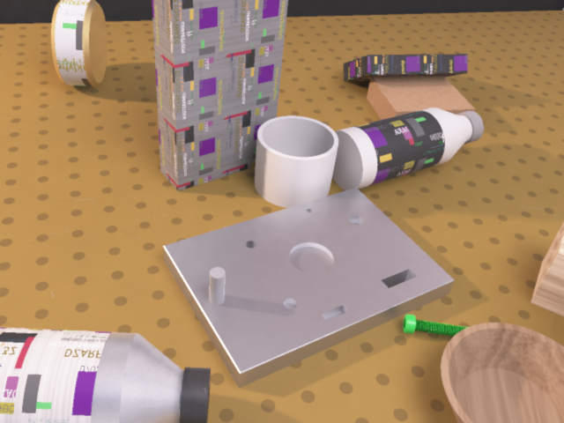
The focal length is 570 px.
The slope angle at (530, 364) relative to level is 62°.
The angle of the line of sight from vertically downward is 51°.
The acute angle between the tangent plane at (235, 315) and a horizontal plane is 0°.
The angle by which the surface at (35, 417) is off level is 52°.
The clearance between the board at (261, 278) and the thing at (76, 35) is 24 cm.
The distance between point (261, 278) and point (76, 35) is 32 cm.
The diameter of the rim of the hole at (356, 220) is 1 cm.
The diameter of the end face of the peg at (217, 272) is 1 cm.
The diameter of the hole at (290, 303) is 1 cm.
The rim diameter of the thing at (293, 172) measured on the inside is 6 cm.
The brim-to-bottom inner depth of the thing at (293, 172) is 5 cm.
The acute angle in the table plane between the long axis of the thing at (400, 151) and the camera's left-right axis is 31°.
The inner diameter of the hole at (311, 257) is 3 cm.
